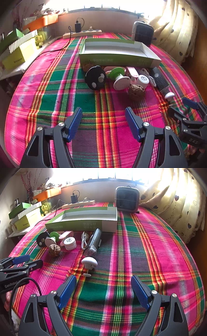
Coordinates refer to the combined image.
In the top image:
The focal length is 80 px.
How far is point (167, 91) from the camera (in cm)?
16.1
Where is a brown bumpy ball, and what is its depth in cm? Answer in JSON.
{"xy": [136, 92], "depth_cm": 12.5}
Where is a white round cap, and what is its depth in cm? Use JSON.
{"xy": [143, 80], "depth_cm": 15.0}
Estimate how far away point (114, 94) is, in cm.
14.9
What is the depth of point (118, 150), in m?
0.09
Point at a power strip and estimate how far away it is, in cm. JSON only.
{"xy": [82, 34], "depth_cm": 40.9}
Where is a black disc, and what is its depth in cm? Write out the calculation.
Position in the image: (95, 79)
Edges: (89, 69), (102, 87)
Span in pixels = sqrt((102 - 89)^2 + (87 - 69)^2) = 22 px
Actual span ≈ 4.2 cm
Distance from the camera = focal length * actual span / span in pixels = 80 * 4.2 / 22 = 15.3 cm
